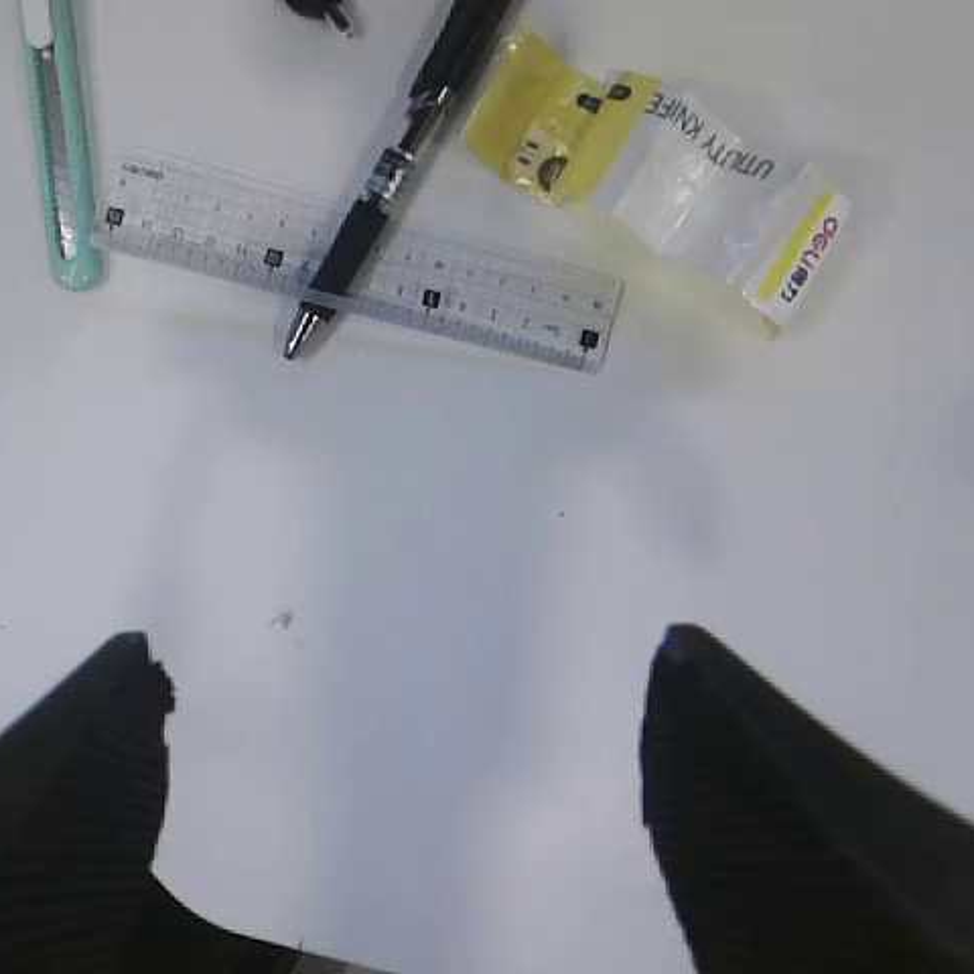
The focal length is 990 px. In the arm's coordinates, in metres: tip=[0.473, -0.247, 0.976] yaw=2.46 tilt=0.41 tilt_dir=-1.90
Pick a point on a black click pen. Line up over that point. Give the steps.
Black click pen: pixel (471, 29)
Going straight down, the gripper lands at: (475, 507)
Offset right in the picture ≈ -0.001 m
Offset up in the picture ≈ 0.146 m
Picture right, in the arm's axes = (cos(yaw), sin(yaw)) = (cos(2.46), sin(2.46)) = (-0.777, 0.630)
Picture up, in the arm's axes = (-sin(yaw), cos(yaw)) = (-0.630, -0.777)
Move = offset right × picture right + offset up × picture up = -0.001 × (-0.777, 0.630) + 0.146 × (-0.630, -0.777) = (-0.091, -0.114) m
Goal = tip + move = (0.473, -0.247) + (-0.091, -0.114) = (0.382, -0.361) m
Length of the move = √((-0.091)² + (-0.114)²) = 0.146 m
Already lined up (within 0.02 m)? 0.146 ≥ 0.02, so no
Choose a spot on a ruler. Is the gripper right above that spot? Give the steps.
Ruler: pixel (187, 214)
Going straight down, the gripper lands at: (475, 507)
Offset right in the picture ≈ -0.087 m
Offset up in the picture ≈ 0.090 m
Picture right, in the arm's axes = (cos(yaw), sin(yaw)) = (cos(2.46), sin(2.46)) = (-0.777, 0.630)
Picture up, in the arm's axes = (-sin(yaw), cos(yaw)) = (-0.630, -0.777)
Move = offset right × picture right + offset up × picture up = -0.087 × (-0.777, 0.630) + 0.090 × (-0.630, -0.777) = (0.011, -0.125) m
Goal = tip + move = (0.473, -0.247) + (0.011, -0.125) = (0.484, -0.372) m
Length of the move = √(0.011² + (-0.125)²) = 0.125 m
Lined up (within 0.02 m)? 0.125 ≥ 0.02, so no
